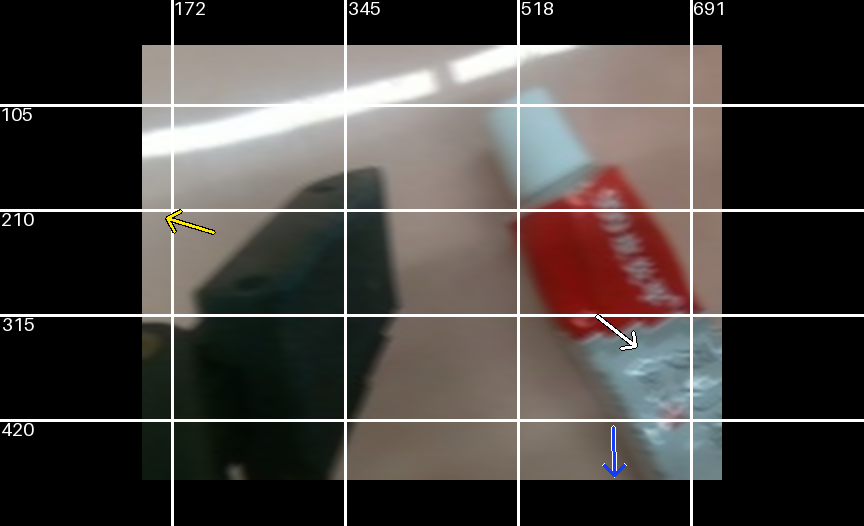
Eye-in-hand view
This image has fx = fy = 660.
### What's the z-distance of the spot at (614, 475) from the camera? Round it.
The spot at (614, 475) sits 0.12 m from the camera.

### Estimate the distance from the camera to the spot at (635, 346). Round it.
The photo places the spot at (635, 346) at a depth of 0.11 m.

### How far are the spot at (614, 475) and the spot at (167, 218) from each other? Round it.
The estimated distance from the spot at (167, 218) to the spot at (614, 475) is 0.09 m.

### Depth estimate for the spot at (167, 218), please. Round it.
In camera coordinates, the spot at (167, 218) has a depth of 0.13 m.

